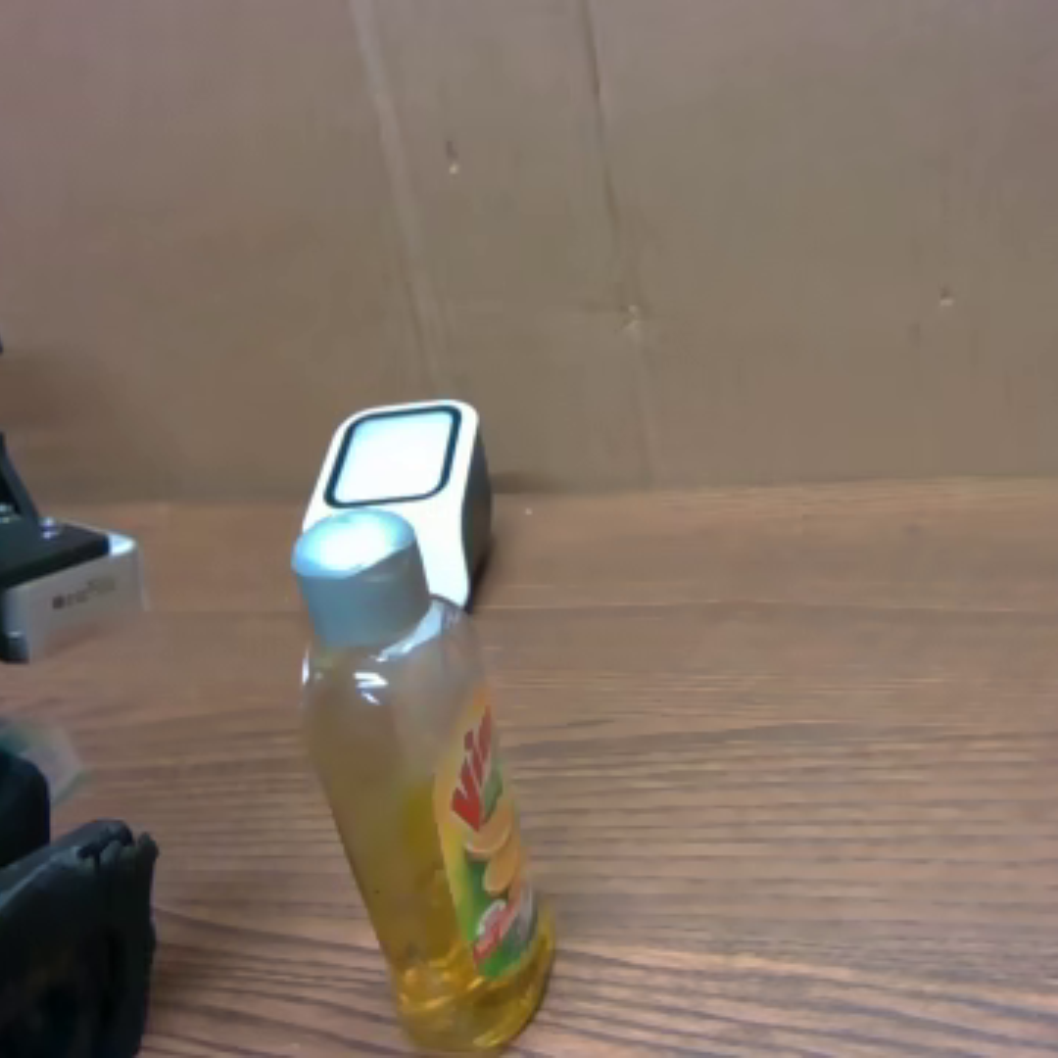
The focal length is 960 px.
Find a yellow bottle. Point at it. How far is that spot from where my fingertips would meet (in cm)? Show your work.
Where the fingertips would meet: pixel (651, 875), depth: about 9.5 cm
Yellow bottle: pixel (398, 700), depth: about 23.9 cm
Ahead = object depth - fingertip depth = 23.9 - 9.5 = 14.4 cm
Right of the fingertips: about -6.4 cm
Down from the fingertips: about 0.9 cm
Straight-line distance = sqrt(ahead^2 + right^2 + down^2) = sqrt(14.4^2 + (-6.4)^2 + 0.9^2) = 15.8 cm
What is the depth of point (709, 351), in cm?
61.0
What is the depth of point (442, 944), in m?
0.264
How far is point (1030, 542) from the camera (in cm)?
52.2
